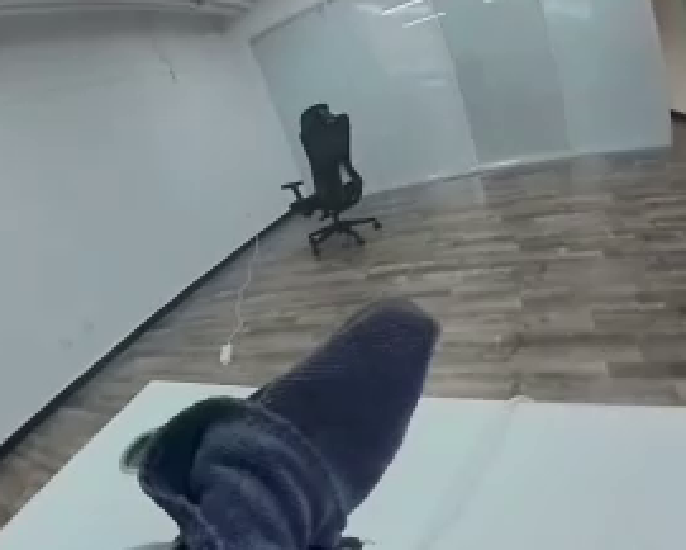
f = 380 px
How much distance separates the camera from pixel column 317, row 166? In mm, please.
2914 mm from the camera.
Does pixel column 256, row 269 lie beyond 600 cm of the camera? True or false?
False.
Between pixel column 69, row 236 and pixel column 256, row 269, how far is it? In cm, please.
About 156 cm apart.
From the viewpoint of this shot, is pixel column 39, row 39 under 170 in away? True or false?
True.
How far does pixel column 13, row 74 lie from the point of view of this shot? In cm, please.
Roughly 208 cm from the viewpoint.
